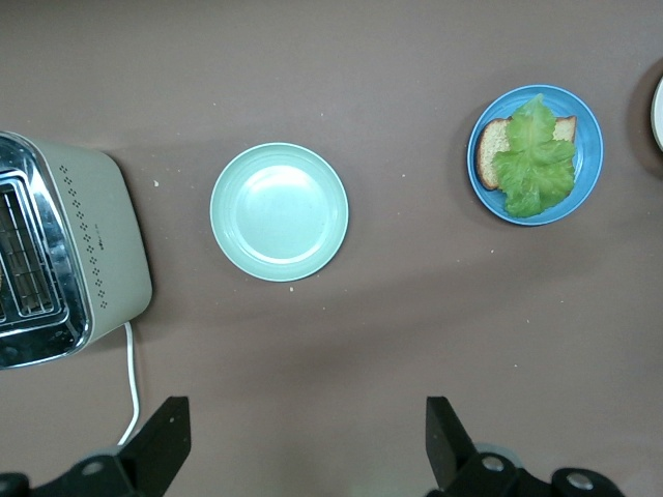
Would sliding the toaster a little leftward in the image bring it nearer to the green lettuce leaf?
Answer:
no
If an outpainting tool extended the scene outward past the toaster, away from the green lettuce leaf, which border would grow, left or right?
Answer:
left
